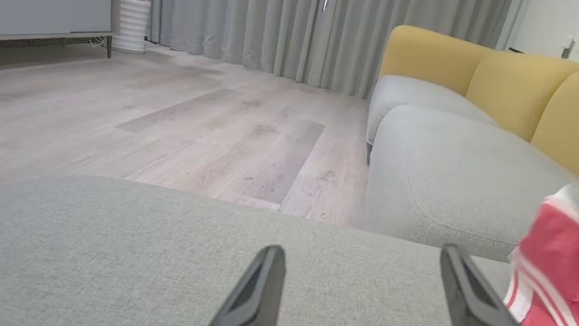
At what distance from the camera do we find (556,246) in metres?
0.303

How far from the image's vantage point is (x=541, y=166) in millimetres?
962

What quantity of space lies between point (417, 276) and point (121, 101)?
190.2cm

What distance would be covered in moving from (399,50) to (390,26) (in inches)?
31.11

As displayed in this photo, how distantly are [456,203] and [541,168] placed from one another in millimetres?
485

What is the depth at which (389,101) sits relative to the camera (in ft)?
5.863

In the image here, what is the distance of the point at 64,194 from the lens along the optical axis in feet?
1.273

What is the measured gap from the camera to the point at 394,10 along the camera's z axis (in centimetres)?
333.5

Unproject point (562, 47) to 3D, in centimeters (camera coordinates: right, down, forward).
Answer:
(148.7, -65.0, 203.8)

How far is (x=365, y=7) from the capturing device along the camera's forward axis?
3.383 m

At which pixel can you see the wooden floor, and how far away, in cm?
(85, 121), 165.7 cm

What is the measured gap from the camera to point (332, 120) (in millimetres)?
2530

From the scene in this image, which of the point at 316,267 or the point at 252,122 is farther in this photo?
the point at 252,122

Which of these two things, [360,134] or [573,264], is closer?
[573,264]

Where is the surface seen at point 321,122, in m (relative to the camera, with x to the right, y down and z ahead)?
(0.197, -0.233, 2.397)

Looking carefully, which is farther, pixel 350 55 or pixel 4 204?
pixel 350 55

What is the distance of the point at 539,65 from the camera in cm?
161.8

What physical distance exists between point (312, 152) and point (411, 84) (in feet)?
2.576
